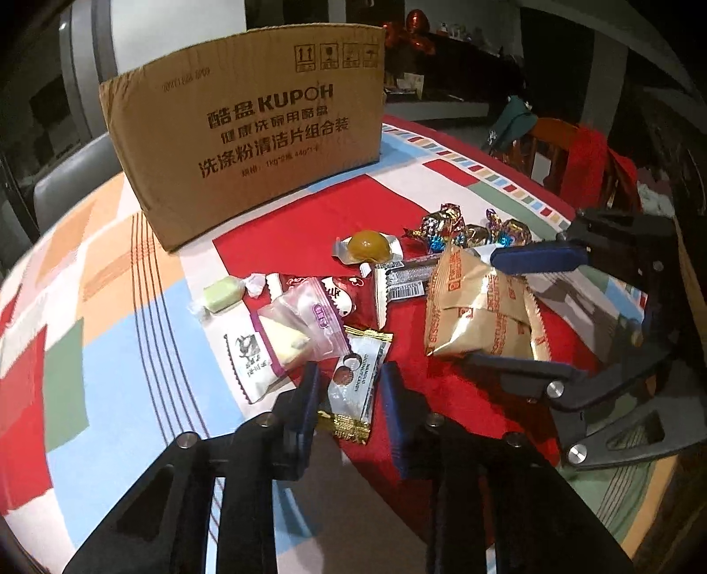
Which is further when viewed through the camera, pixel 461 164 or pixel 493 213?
pixel 461 164

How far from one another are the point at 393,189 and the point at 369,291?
13.6 centimetres

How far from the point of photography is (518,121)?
363 mm

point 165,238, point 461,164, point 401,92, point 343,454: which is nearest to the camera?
point 343,454

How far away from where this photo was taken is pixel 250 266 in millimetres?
177

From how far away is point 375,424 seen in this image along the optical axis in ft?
0.377

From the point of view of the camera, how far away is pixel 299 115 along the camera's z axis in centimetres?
17.6

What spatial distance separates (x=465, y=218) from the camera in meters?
0.208

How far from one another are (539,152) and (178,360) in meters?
0.664

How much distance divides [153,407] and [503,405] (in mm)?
190

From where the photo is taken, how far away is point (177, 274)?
174 mm

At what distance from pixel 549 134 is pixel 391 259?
0.534 metres

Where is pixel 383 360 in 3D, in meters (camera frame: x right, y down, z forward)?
(0.016, 0.029, 0.129)

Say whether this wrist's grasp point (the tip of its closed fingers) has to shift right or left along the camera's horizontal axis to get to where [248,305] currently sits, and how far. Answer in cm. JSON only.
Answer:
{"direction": "left", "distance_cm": 6.1}

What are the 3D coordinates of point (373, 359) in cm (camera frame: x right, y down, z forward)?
(1.1, 2.8, 12.4)

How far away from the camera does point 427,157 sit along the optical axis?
28.2cm

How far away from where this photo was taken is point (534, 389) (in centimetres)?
8.7

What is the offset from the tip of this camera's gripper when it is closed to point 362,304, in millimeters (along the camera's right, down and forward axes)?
(6, -32, 10)

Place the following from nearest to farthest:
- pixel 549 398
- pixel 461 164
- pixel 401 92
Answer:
pixel 549 398 → pixel 461 164 → pixel 401 92

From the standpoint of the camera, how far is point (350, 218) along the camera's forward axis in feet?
0.679

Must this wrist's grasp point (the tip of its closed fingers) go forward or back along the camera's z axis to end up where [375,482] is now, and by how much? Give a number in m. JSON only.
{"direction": "back", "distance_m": 0.032}

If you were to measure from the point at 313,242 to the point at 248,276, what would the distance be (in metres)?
0.053

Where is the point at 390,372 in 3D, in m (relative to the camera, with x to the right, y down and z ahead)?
(0.017, 0.030, 0.110)

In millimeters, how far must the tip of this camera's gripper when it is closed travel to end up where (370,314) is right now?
31

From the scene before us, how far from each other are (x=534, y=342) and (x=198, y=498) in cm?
15.6

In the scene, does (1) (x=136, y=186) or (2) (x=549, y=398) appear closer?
(2) (x=549, y=398)

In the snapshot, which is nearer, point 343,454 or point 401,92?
point 343,454
